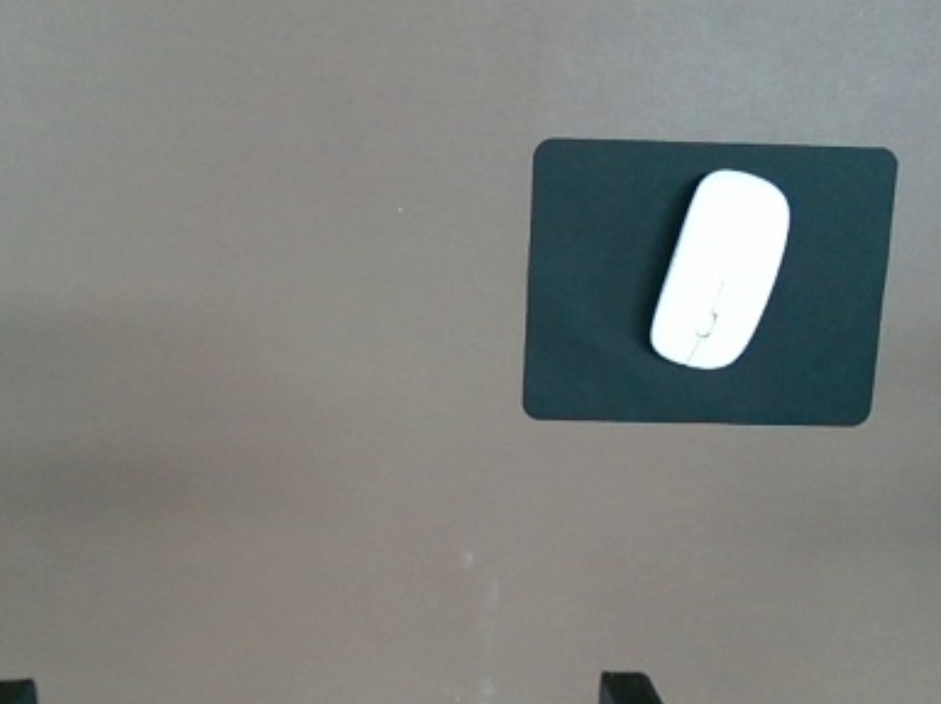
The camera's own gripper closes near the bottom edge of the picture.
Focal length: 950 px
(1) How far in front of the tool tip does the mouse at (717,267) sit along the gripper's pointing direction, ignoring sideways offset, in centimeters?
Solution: 36.5 cm
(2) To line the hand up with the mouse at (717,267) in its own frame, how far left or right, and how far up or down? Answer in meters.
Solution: Right by 0.193 m, then up by 0.068 m
